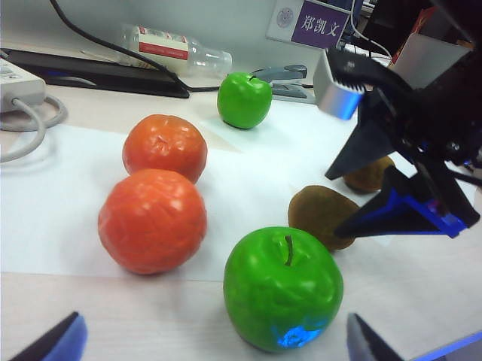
Where along the depth axis is the green apple at pixel (x=283, y=285), counting from the camera?

0.204 metres

Where along the depth axis is the dimpled orange-red orange at pixel (x=153, y=212), counting from the camera?

0.227 metres

Where along the depth axis is the power strip at pixel (x=20, y=84), counting from the camera?

0.357 metres

Could you work out how far sideways the hand needs to shift to line up with the green apple at pixel (x=283, y=285)?

right: 0.030 metres

On which side, left or right, of the fingers is the power strip at pixel (x=20, y=84)?

left

